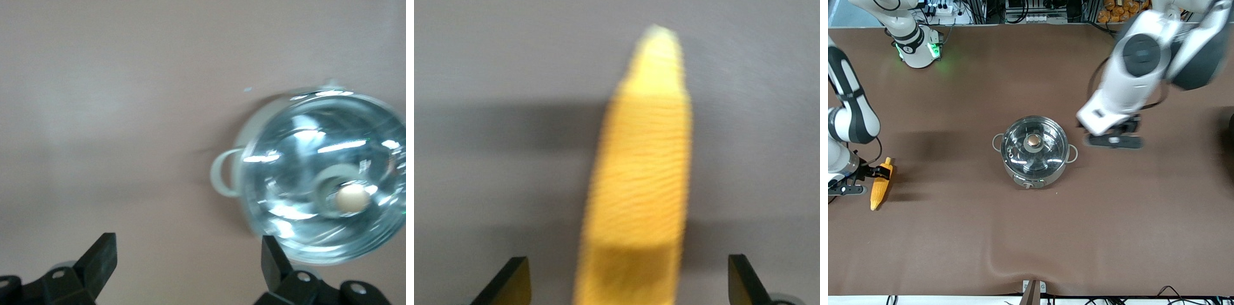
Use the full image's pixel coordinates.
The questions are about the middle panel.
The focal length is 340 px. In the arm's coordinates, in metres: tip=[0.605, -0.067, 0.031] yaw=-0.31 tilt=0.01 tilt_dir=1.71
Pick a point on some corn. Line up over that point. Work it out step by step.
Corn: pixel (637, 171)
Spot straight below the gripper: (630, 256)
Offset right in the image ≈ 0.004 m
Offset up in the image ≈ 0.042 m
Image right, in the arm's axes = (cos(yaw), sin(yaw)) = (cos(-0.31), sin(-0.31)) = (0.952, -0.305)
Image up, in the arm's axes = (-sin(yaw), cos(yaw)) = (0.305, 0.952)
Move = offset right · image right + offset up · image up = 0.004 · (0.952, -0.305) + 0.042 · (0.305, 0.952) = (0.017, 0.039) m
New position = tip + move = (0.605, -0.067) + (0.017, 0.039) = (0.622, -0.028) m
Length of the move = √(0.017² + 0.039²) = 0.043 m
Lined up already (within 0.02 m)? 0.043 ≥ 0.02, so no
